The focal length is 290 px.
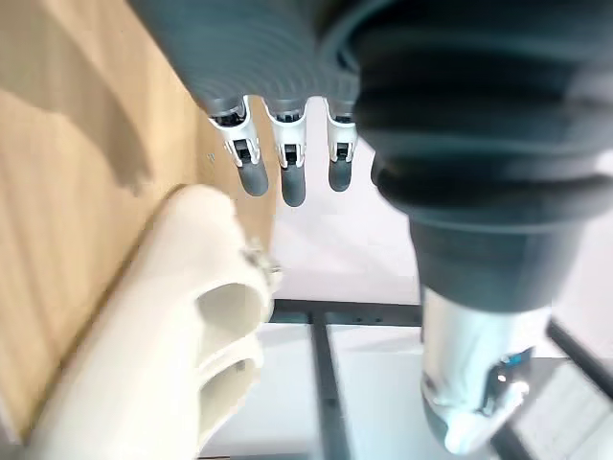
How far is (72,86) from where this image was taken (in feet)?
0.24

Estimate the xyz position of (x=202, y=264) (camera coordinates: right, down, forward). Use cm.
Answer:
(-5.4, 1.2, 14.0)

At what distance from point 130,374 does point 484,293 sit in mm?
106

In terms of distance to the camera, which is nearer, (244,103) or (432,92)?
(432,92)

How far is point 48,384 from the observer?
77mm

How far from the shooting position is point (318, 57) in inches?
2.58

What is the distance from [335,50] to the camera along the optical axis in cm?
6.0

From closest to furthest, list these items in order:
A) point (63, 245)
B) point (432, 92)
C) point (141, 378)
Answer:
point (432, 92) < point (63, 245) < point (141, 378)

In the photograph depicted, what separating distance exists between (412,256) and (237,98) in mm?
370

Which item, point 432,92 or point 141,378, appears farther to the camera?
point 141,378

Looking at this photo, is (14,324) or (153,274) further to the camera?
(153,274)

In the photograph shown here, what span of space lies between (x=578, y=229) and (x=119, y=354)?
0.12 metres

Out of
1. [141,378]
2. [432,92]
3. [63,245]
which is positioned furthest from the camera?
[141,378]

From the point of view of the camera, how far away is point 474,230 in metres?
0.06

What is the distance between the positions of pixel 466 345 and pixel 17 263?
0.10 meters

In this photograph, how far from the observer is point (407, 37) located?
4.7 cm

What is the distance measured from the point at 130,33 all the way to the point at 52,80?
0.143 ft

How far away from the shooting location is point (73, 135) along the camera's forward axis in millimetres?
78

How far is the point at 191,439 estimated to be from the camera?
167mm

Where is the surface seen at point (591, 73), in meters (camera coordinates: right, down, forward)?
(0.042, -0.025, 0.042)

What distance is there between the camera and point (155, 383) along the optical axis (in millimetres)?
106

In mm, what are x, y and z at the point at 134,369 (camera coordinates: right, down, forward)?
(-60, 43, 96)

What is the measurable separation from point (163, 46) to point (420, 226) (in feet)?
0.23
